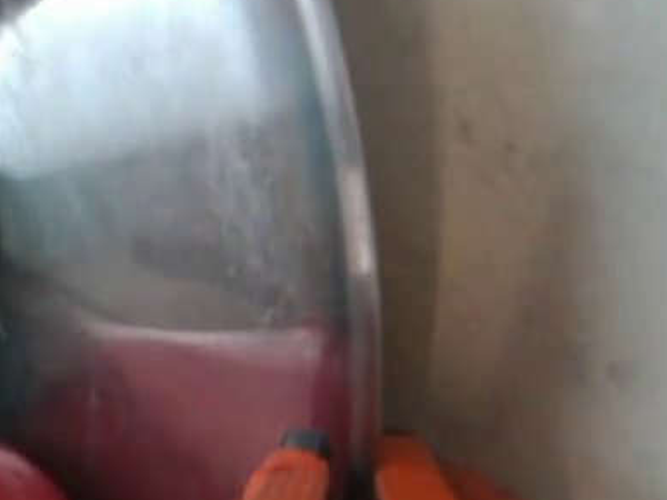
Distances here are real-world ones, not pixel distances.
The straight-line distance between point <400, 28> and point <90, 112> is 5.4cm.
The depth gap between point <579, 66> and the farther point <90, 112> is 3.3cm.
Point <168, 49> appears at a camera distance of 13.4cm.
